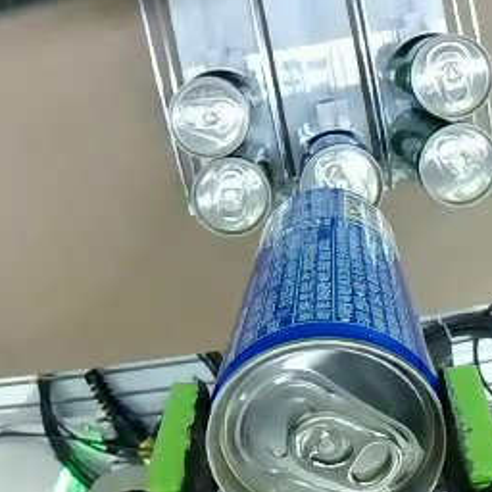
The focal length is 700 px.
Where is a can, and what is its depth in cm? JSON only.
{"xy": [210, 108], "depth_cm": 43.1}
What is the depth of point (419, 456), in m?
0.135
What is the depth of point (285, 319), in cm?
15.2
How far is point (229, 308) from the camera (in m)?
0.594
